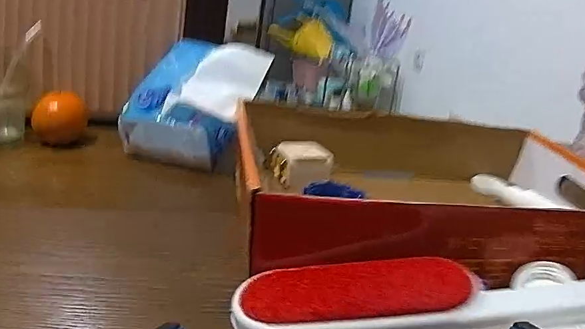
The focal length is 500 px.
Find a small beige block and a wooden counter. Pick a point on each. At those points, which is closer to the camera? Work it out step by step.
Small beige block: at (301, 164), depth ≈ 44.3 cm
Wooden counter: at (18, 240), depth ≈ 29.8 cm
Depths: 29.8 < 44.3
Closer: wooden counter
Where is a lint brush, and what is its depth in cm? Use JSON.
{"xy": [371, 307], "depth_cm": 24.1}
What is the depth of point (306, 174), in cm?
44.8
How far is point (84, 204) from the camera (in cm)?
36.3
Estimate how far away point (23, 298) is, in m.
0.246
